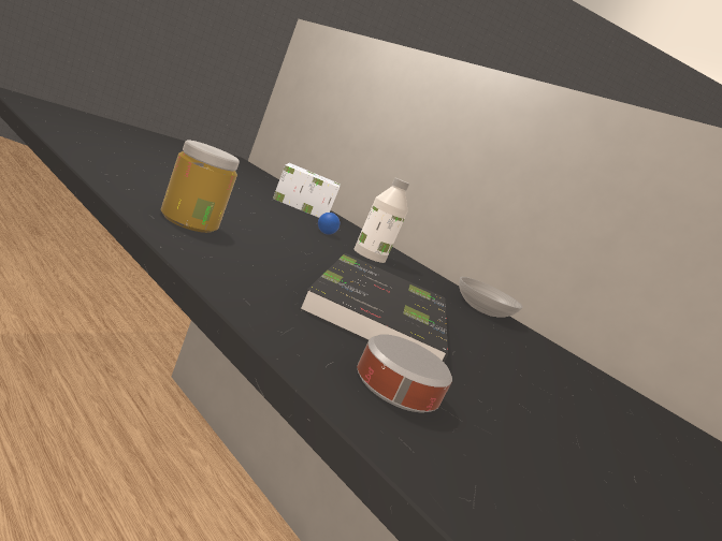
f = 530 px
What distance is the can seen at column 404, row 374 from the camera at? Give it in centimeters. Answer in a sentence. The can seen at column 404, row 374 sits about 45.3 centimetres away.
The jar seen at column 200, row 187 is how far from the camera? Give it in centimeters. Tell me briefly. Roughly 67.3 centimetres.
How far away from the viewer does the ball seen at column 329, row 223 sit? Give it in centimeters. Tell me briefly. 99.5 centimetres.
how far between the jar seen at column 200, row 187 and the ball seen at column 329, row 223
Give it in centimeters. Tell me briefly. Approximately 35.4 centimetres.
What depth would a depth sensor at the camera report for the spot at pixel column 334, row 316? Give it in centimeters. Tell me briefly. 58.3 centimetres, roughly.
What's the distance between the can seen at column 404, row 374 and the bowl seen at column 487, row 303? Give it in centimeters. Tell me briefly. Around 48.1 centimetres, point to point.
In this image, is the bowl seen at column 487, row 303 over 150 centimetres away from the camera? Answer yes or no. No.
I need to know if the spot at pixel column 399, row 287 is closer than 40 centimetres to the camera. Answer yes or no. No.
